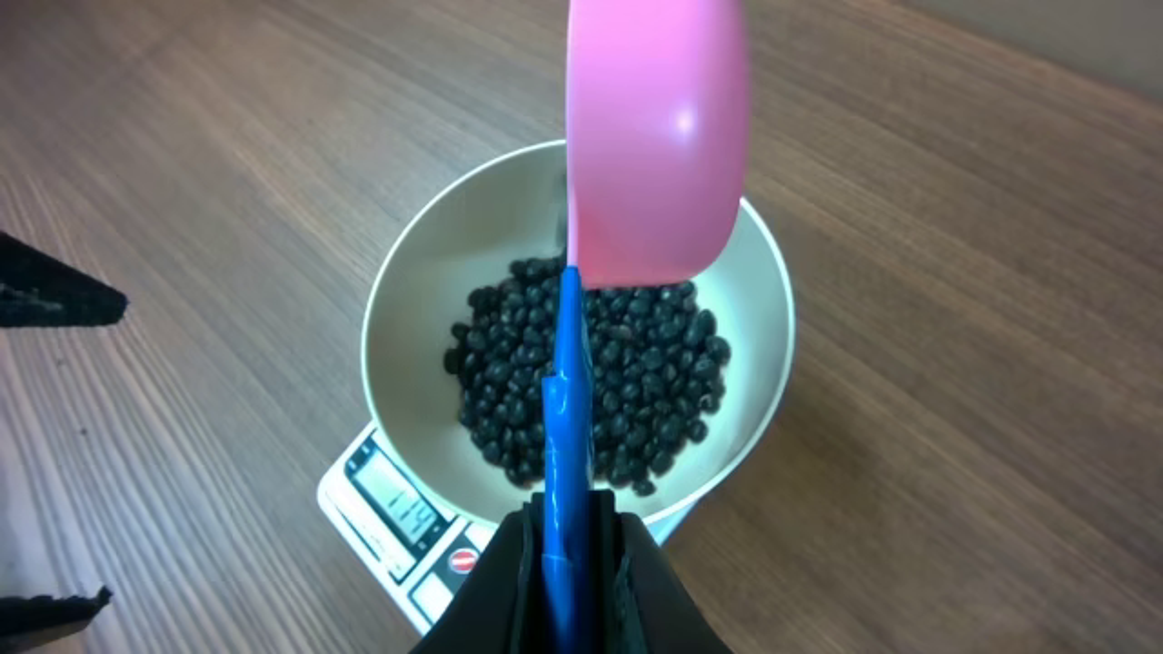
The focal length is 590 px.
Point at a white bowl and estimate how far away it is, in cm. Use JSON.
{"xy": [486, 226], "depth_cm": 28.2}
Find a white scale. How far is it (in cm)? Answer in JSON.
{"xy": [418, 544], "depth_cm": 28.7}
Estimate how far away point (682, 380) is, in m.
0.264
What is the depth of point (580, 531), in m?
0.078
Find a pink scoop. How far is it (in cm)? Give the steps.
Location: (656, 88)
Edge pixels: (567, 144), (745, 144)
Apparent size = 745 - 567 = 178 px
Real size ≈ 3.5 cm
Depth = focal length · real size / apparent size = 590 · 3.5 / 178 = 11.6 cm
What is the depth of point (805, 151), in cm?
35.7
